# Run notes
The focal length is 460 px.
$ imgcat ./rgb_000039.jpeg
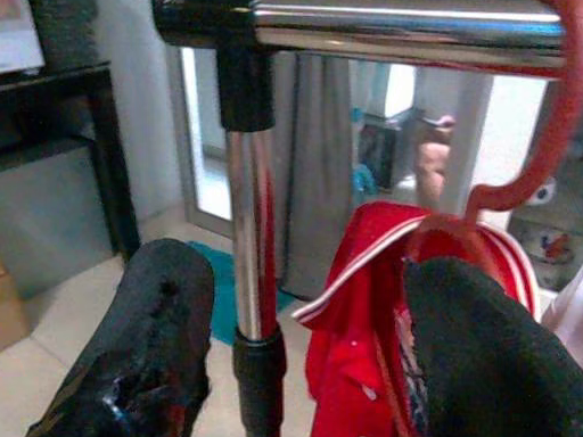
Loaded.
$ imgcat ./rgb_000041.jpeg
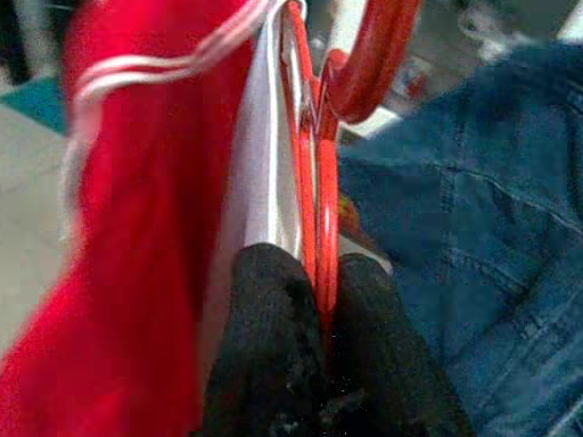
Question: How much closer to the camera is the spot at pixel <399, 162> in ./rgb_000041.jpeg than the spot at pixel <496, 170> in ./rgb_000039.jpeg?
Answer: 13.7 in

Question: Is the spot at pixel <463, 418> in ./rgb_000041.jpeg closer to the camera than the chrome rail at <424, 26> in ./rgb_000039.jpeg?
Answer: Yes

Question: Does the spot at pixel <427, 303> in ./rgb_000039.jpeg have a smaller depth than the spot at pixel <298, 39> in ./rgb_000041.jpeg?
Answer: Yes

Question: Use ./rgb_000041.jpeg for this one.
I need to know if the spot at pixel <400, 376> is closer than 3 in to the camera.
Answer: Yes

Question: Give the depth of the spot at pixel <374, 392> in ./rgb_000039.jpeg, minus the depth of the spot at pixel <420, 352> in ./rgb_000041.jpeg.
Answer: 8.5 in

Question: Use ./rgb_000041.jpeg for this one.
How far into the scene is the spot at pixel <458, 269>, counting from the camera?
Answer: Approximately 12.2 in

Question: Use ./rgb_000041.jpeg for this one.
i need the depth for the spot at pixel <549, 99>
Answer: Approximately 9.7 in

